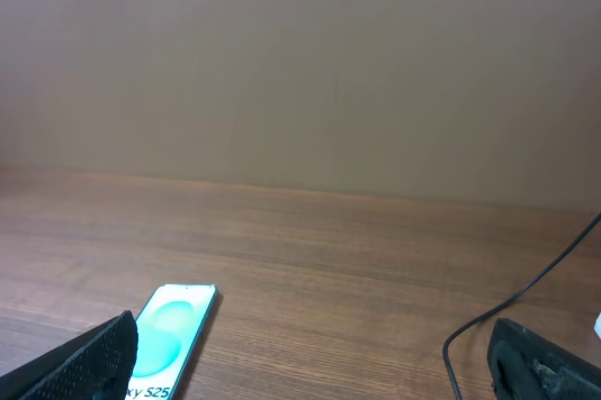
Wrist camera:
In a straight line, how far is the phone from the fingertips? Round it.
=> About 0.31 m
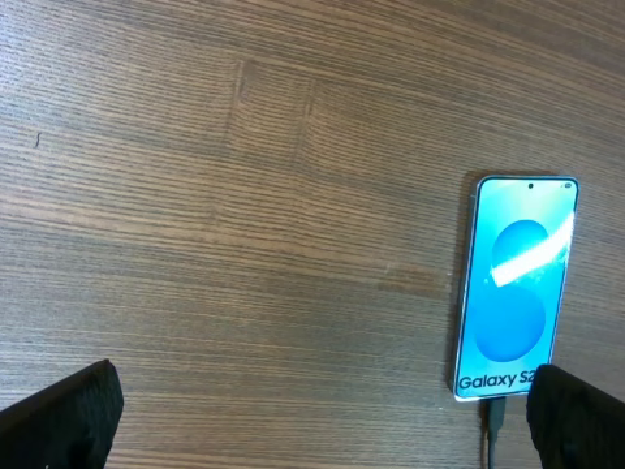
In a straight line, how far is the phone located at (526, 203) from the fingertips? Round it.
=> About 0.20 m
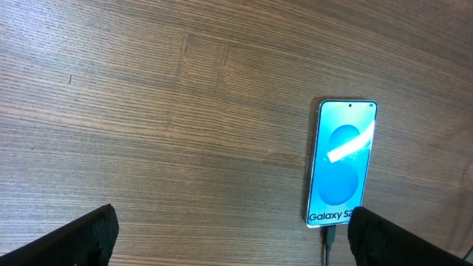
In a straight line, how far is the phone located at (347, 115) from the fingertips? Round it.
=> About 0.20 m
